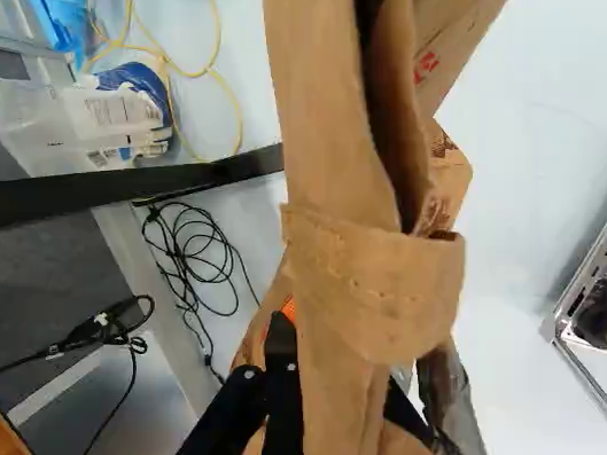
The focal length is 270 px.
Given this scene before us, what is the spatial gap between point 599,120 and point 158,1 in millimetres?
1057

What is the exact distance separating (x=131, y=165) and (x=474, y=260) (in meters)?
0.941

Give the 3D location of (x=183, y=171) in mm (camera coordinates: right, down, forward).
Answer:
(-255, -117, 609)

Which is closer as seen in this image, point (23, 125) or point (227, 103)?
point (23, 125)

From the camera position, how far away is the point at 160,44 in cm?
79.5

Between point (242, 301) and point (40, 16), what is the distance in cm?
95.0

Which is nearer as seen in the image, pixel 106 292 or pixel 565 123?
pixel 565 123

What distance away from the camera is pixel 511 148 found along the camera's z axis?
605 mm

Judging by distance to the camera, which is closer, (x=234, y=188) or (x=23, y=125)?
(x=23, y=125)

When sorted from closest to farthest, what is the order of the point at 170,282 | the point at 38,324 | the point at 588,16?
the point at 588,16, the point at 38,324, the point at 170,282

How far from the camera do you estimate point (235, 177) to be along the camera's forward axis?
775 millimetres

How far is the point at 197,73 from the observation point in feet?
2.578

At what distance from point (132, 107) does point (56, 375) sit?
2.255 feet

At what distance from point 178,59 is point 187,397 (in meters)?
1.104

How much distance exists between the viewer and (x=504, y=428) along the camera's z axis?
0.745 meters

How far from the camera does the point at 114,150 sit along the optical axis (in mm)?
744

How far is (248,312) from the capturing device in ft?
3.092

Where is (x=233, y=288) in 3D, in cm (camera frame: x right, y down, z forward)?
(-24.0, 21.2, 93.8)

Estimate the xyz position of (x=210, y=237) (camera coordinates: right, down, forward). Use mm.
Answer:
(-302, 37, 911)

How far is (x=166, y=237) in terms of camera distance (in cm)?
96.4

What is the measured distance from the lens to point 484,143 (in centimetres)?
61.8

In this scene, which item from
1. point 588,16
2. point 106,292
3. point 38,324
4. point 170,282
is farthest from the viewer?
point 170,282

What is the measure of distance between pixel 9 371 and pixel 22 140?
19.85 inches
